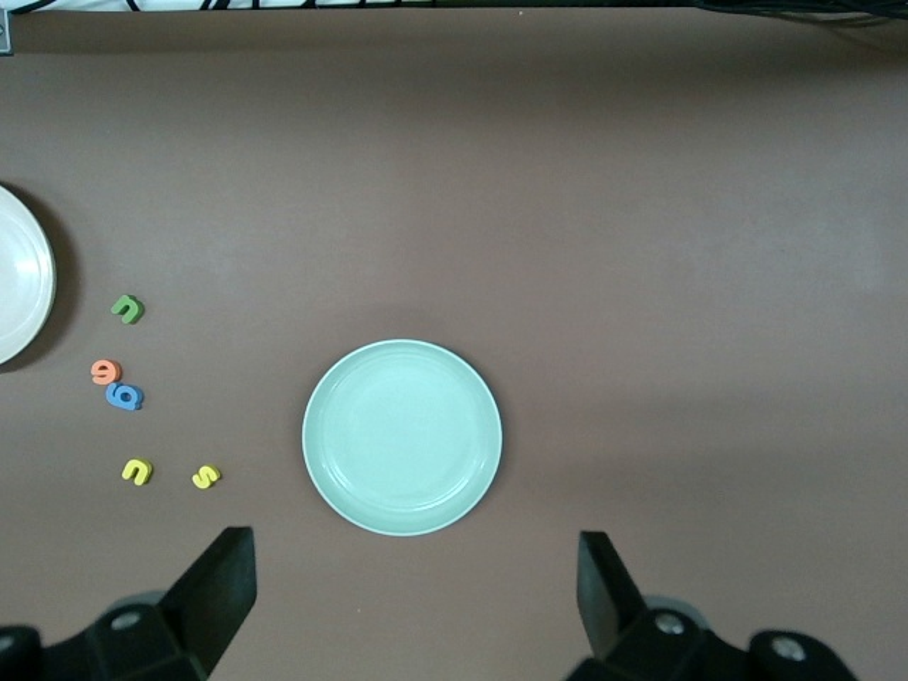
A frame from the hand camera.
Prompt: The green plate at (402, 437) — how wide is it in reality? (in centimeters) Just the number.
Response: 20.1

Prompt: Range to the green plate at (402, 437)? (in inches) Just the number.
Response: 22.3

